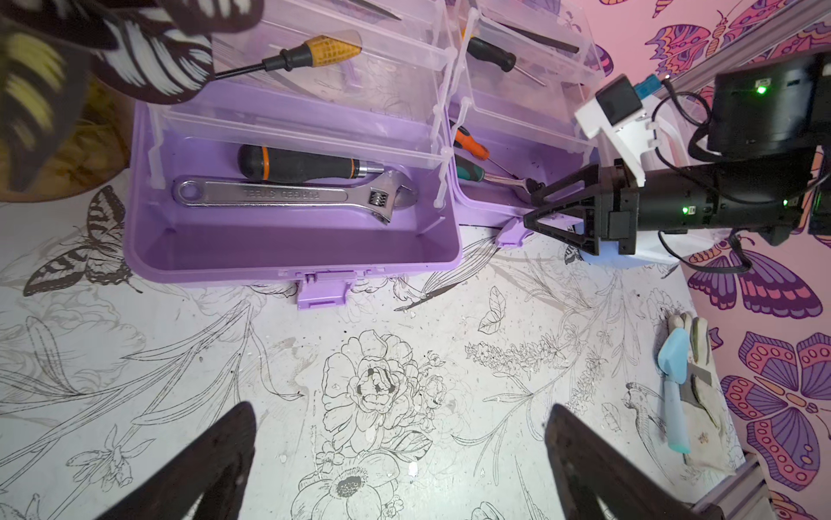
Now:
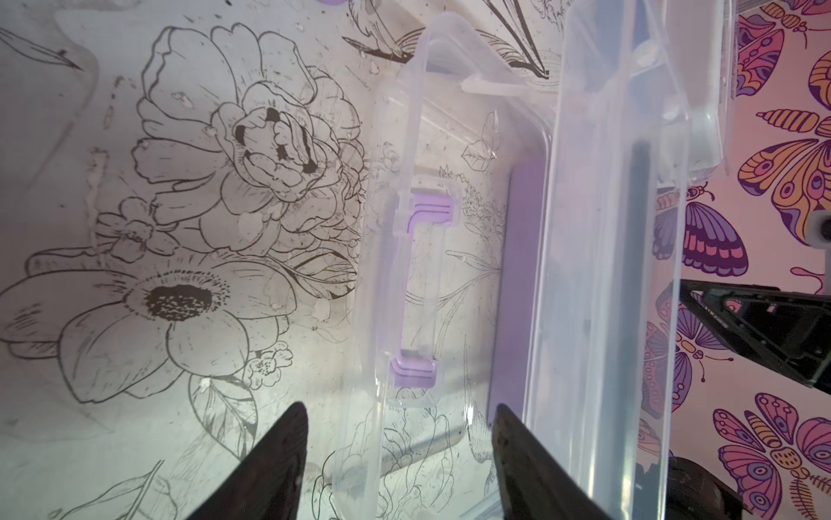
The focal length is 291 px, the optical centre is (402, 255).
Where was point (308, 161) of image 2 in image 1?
[390, 386]
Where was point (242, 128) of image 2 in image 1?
[359, 386]
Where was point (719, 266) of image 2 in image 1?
[790, 309]
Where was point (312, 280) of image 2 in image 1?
[404, 452]
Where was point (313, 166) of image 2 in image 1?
[393, 387]
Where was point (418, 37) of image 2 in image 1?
[433, 280]
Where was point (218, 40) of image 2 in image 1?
[344, 351]
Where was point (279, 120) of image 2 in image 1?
[373, 372]
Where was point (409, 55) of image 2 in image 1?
[430, 293]
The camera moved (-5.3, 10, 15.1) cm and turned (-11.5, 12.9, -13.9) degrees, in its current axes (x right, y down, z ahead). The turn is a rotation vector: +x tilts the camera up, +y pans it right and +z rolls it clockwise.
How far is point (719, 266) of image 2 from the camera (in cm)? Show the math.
In image 1: (790, 309)
Lens distortion: small
Without the rotation = (790, 309) rotated by (11.5, -12.9, 13.9) degrees = (628, 308)
Disparity in x = 628 − 719 = -91 px
Pixels from centre = 628 − 402 = 226 px
Depth = (focal length × move right − pixels from centre × move ahead) ÷ disparity = (291 × (-5.3) − 226 × 15.1) ÷ (-91) = (-1542.3 − 3412.6) ÷ (-91) = -4954.9 ÷ (-91) = 54.4 cm
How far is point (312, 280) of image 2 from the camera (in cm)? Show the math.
In image 1: (404, 452)
Lens distortion: small, but non-square pixels can throw off triangulation
Estimated depth ≈ 16.4 cm
